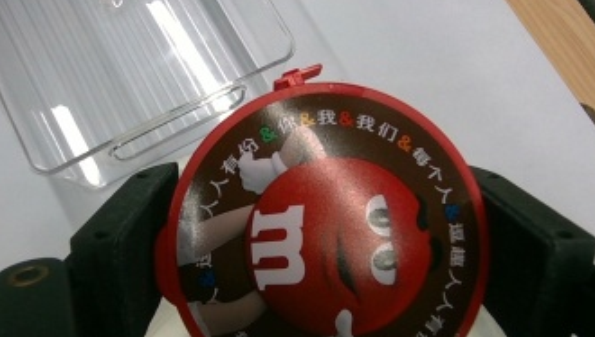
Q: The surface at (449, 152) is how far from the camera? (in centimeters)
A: 7.0 cm from the camera.
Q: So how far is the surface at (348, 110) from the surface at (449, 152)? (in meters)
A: 0.019 m
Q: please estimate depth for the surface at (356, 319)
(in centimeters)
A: The camera is 6.8 cm from the surface at (356, 319).
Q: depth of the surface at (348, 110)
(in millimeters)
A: Roughly 68 mm.
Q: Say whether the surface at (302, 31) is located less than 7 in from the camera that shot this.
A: Nope.
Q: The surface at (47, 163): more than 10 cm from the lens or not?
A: Yep.
